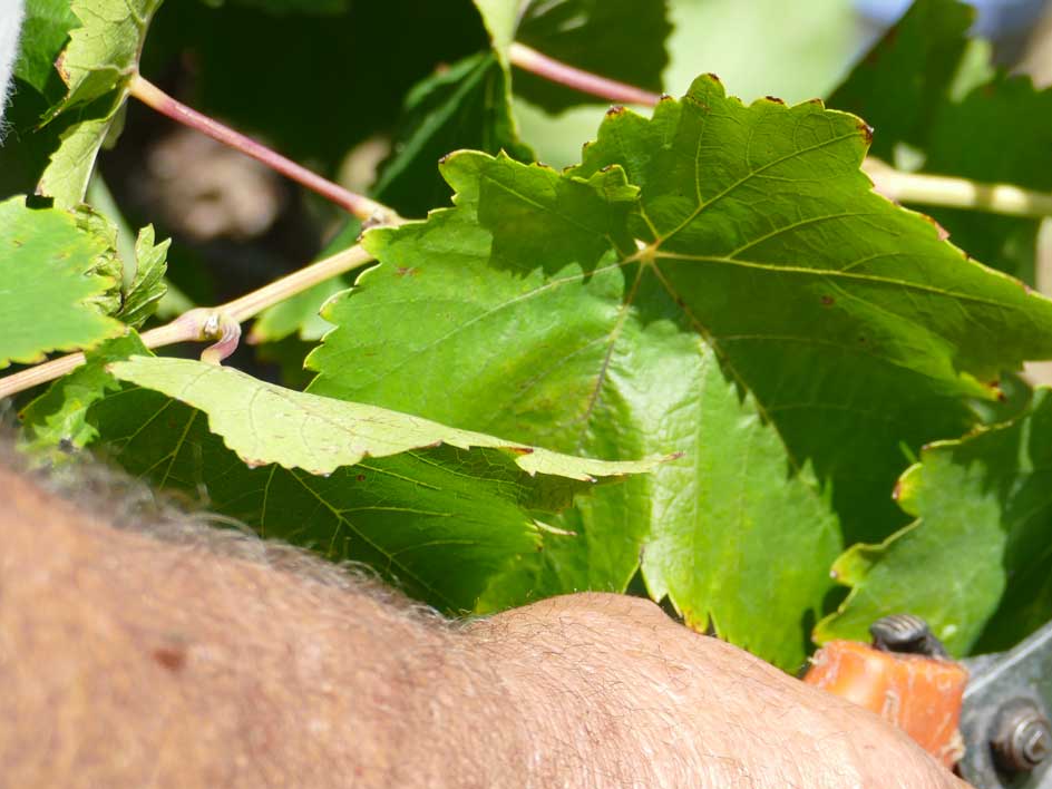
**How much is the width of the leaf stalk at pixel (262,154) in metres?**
~0.003 meters

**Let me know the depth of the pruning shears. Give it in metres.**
~0.544 meters

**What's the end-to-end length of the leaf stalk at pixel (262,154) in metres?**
~0.061 meters

